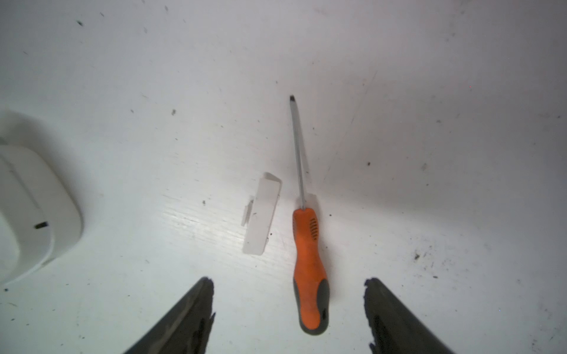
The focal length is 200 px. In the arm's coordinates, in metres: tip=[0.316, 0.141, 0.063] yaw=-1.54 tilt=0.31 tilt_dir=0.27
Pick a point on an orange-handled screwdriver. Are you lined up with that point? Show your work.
Orange-handled screwdriver: pixel (310, 267)
Where the gripper would land: (291, 240)
Error right in the image ≈ 0.013 m
Error up in the image ≈ -0.014 m
Image right, in the arm's axes = (cos(yaw), sin(yaw)) = (cos(-1.54), sin(-1.54)) = (0.031, -1.000)
Image up, in the arm's axes = (-sin(yaw), cos(yaw)) = (1.000, 0.031)
Move = error right · image right + error up · image up = 0.013 · (0.031, -1.000) + (-0.014) · (1.000, 0.031) = (-0.014, -0.013) m
New position = tip + move = (0.316, 0.141) + (-0.014, -0.013) = (0.302, 0.128) m
Length of the move = √((-0.014)² + (-0.013)²) = 0.019 m
Lined up (within 0.02 m)? 0.019 < 0.02, so yes
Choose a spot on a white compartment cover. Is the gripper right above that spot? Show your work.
White compartment cover: pixel (262, 214)
Where the gripper would land: (291, 240)
Error right in the image ≈ -0.024 m
Error up in the image ≈ 0.013 m
Image right, in the arm's axes = (cos(yaw), sin(yaw)) = (cos(-1.54), sin(-1.54)) = (0.031, -1.000)
Image up, in the arm's axes = (-sin(yaw), cos(yaw)) = (1.000, 0.031)
Move = error right · image right + error up · image up = -0.024 · (0.031, -1.000) + 0.013 · (1.000, 0.031) = (0.012, 0.024) m
New position = tip + move = (0.316, 0.141) + (0.012, 0.024) = (0.328, 0.165) m
Length of the move = √(0.012² + 0.024²) = 0.027 m
Lined up (within 0.02 m)? 0.027 ≥ 0.02, so no
